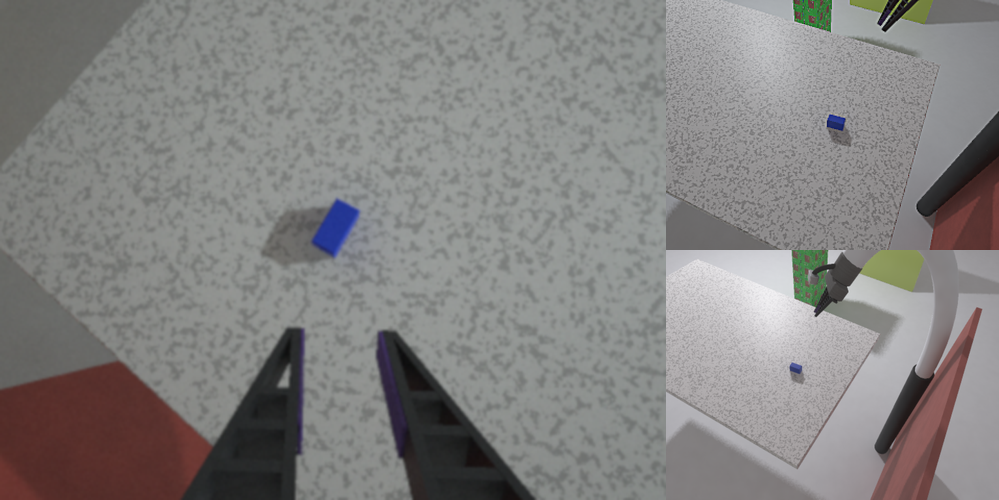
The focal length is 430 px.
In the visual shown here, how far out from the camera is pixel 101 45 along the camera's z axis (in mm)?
1278

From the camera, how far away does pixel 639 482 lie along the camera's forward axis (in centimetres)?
36.3

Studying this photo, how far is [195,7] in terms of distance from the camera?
42.8cm

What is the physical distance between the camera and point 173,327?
38.9 cm

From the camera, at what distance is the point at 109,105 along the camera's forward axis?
41.8 centimetres

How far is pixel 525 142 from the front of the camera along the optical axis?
1.304 ft

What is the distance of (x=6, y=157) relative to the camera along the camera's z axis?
1.245 meters

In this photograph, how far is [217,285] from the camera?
1.288 ft

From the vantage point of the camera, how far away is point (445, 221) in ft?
1.285

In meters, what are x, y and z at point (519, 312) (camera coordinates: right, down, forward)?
(0.154, 0.050, 0.381)
